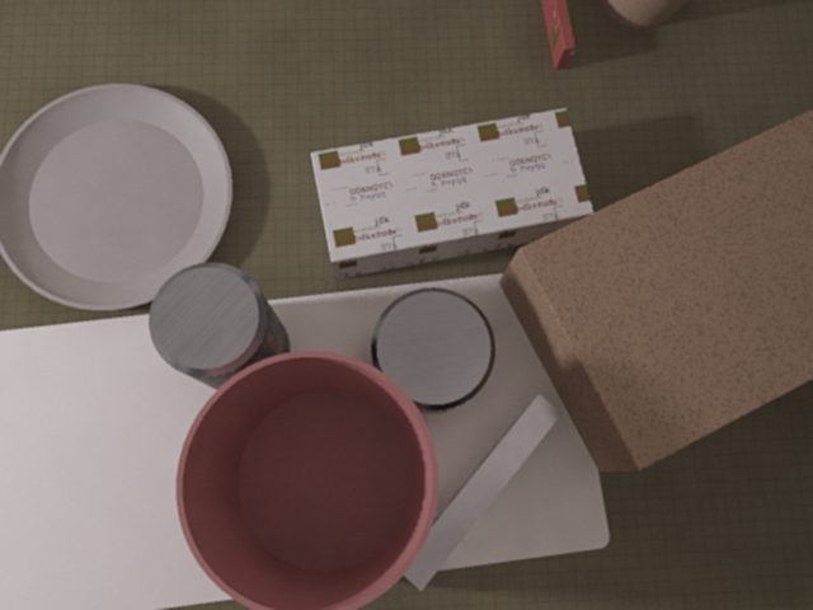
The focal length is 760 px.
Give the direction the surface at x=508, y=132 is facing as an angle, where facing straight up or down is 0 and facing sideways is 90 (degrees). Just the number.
0
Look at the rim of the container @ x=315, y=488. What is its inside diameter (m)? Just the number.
0.127
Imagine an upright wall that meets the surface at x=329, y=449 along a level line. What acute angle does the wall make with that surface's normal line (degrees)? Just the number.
0
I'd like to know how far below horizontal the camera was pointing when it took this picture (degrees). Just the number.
77
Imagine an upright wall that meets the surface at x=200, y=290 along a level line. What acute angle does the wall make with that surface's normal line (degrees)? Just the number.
0
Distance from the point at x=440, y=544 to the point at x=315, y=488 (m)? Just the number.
0.092
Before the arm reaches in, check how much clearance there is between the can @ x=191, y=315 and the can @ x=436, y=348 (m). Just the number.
0.057
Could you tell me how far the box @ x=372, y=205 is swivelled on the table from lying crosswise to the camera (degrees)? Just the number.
12
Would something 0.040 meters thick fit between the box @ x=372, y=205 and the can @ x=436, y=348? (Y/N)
N
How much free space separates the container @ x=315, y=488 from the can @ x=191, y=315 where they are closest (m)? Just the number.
0.008
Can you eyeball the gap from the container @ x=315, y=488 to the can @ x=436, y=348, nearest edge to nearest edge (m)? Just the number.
0.006
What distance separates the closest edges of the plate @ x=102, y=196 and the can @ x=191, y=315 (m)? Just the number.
0.031
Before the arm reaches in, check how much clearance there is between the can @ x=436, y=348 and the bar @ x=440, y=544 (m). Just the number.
0.032
